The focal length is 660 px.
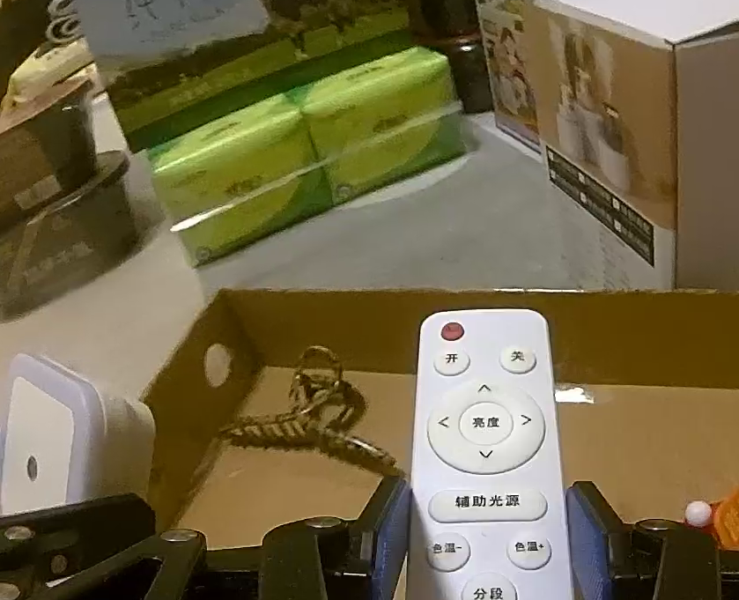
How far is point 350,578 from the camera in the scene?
9.3 centimetres

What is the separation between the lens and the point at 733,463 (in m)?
0.266

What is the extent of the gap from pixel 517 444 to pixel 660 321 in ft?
0.582

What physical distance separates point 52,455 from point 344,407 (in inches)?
7.87

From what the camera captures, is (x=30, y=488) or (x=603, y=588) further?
(x=30, y=488)

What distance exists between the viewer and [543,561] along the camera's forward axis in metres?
0.124

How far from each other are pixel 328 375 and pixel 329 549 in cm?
26.8

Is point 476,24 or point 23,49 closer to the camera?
point 476,24

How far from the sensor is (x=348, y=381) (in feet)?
1.254

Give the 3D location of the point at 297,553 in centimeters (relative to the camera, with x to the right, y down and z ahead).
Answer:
(-1.1, 3.5, 8.6)

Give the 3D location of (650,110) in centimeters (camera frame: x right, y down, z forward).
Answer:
(11.3, -8.0, 24.6)

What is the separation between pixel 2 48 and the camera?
4.173ft

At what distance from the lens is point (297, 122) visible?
0.513 meters

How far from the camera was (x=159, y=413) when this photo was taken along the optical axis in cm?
33.2

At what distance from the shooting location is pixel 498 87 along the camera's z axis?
56.4 centimetres

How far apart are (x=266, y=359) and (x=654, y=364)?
22.8 cm

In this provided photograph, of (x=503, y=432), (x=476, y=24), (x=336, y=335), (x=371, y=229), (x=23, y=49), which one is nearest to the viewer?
(x=503, y=432)

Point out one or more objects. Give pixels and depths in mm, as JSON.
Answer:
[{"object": "white remote control", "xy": [485, 485], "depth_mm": 139}, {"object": "night light", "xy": [49, 433], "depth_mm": 179}, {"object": "keychain", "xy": [314, 406], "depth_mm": 345}]
